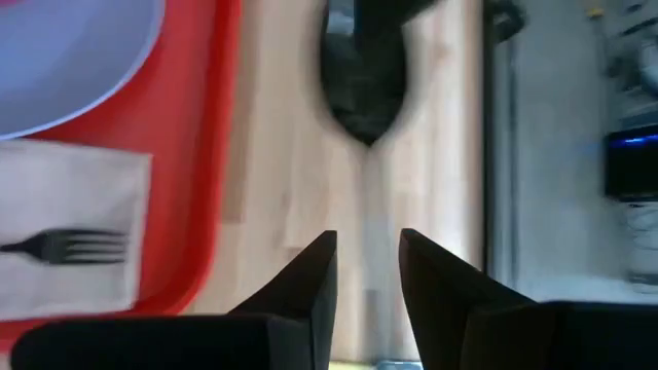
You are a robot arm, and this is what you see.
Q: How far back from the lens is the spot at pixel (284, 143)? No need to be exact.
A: I'd say 33 centimetres.
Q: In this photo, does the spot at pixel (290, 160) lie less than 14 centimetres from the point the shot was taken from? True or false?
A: false
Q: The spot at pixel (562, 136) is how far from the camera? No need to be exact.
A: It's 218 centimetres away.
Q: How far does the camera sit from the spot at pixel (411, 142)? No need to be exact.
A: About 41 centimetres.
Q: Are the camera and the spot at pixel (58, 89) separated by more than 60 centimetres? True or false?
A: false
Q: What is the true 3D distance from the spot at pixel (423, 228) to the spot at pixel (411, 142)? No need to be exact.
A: About 11 centimetres.
